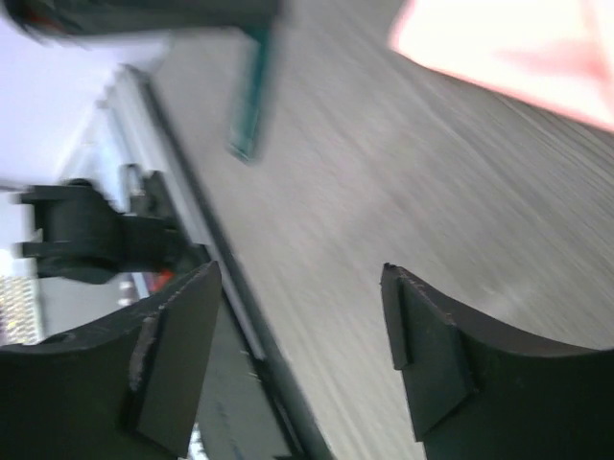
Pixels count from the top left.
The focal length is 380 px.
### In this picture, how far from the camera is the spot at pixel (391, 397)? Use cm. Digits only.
27

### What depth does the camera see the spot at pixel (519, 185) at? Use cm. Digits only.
23

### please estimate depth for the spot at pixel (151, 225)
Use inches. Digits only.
16

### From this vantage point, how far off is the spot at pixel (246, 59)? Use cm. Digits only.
40

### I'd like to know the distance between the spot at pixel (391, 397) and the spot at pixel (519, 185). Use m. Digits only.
0.17

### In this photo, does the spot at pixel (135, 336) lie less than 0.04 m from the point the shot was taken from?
No

